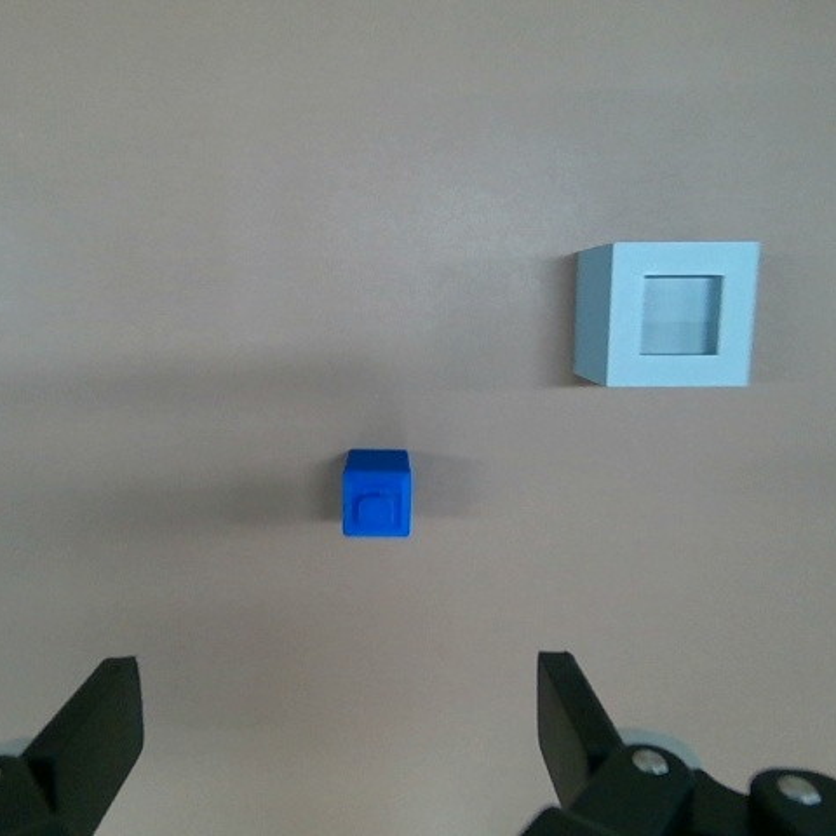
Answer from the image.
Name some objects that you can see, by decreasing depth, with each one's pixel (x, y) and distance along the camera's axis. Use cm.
1. blue cube: [377, 483]; 44.2 cm
2. blue cube: [650, 314]; 42.4 cm

